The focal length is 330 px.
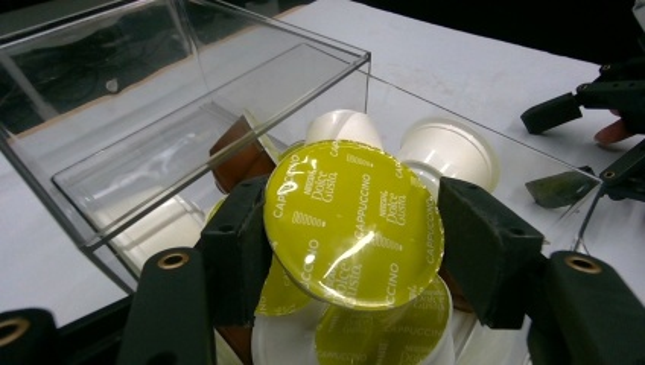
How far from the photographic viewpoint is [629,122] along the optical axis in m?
0.283

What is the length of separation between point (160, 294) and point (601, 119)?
1.466 ft

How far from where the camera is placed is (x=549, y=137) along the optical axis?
339 mm

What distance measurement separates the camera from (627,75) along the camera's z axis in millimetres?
280

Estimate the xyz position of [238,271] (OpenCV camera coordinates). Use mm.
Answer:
(-18, 19, 71)

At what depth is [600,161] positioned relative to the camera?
0.311 meters

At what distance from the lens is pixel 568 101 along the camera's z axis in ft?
1.010

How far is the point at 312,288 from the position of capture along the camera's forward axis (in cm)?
7.9

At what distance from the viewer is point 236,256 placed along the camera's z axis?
0.070 metres

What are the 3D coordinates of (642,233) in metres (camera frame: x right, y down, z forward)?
(0.255, 0.041, 0.260)

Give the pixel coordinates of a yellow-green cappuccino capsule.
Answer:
(353,228)

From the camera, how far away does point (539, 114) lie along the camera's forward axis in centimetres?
32.8
